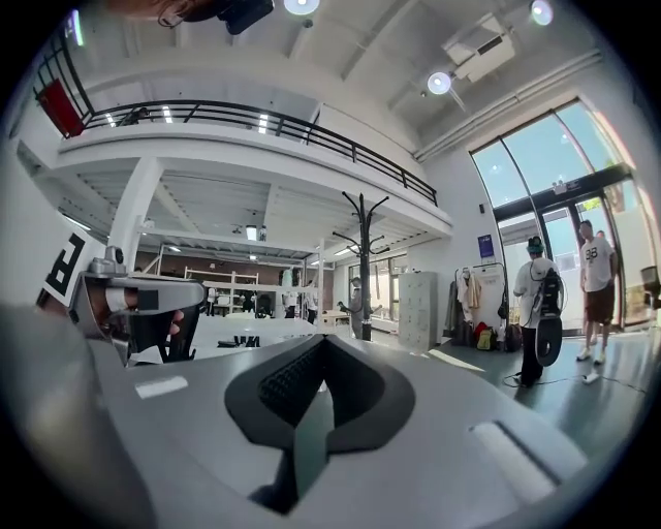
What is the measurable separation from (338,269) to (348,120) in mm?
4252

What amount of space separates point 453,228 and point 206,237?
14.507ft

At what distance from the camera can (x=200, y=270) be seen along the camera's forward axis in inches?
193.33

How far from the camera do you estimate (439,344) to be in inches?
116.52

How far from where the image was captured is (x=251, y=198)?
7.825 ft

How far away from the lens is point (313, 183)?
1681mm

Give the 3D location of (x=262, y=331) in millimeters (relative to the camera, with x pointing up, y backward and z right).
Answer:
(-647, -1275, -615)

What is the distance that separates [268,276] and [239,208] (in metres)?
3.62

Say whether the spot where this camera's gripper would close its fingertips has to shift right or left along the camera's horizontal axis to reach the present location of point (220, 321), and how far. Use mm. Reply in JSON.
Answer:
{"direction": "left", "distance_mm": 1177}

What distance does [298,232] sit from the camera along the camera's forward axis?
12.453 feet

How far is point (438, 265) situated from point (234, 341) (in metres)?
4.38

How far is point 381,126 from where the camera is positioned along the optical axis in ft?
9.76

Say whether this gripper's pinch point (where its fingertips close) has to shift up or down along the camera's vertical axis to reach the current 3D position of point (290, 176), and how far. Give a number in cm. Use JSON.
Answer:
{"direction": "up", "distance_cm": 96.1}

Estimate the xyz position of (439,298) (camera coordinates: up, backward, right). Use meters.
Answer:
(-0.902, -3.178, 2.554)

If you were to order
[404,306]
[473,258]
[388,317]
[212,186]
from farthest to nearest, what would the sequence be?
[388,317] → [404,306] → [473,258] → [212,186]

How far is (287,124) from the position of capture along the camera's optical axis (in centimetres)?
182.7

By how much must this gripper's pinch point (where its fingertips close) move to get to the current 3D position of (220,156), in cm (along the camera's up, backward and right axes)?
(111.0, -111.6, -112.0)

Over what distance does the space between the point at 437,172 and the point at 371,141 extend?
1.97 metres

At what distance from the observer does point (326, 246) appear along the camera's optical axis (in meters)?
4.60

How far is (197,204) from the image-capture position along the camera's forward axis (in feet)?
7.61

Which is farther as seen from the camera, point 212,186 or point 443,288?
point 443,288

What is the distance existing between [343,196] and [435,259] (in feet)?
9.51

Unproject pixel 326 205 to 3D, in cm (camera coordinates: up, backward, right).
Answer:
(93.5, -257.9, -6.6)

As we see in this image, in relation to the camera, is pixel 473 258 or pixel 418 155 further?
pixel 418 155

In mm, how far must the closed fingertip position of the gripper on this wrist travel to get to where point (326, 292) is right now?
5167

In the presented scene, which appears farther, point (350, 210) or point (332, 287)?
point (332, 287)

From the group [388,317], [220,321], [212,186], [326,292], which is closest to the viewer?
[220,321]
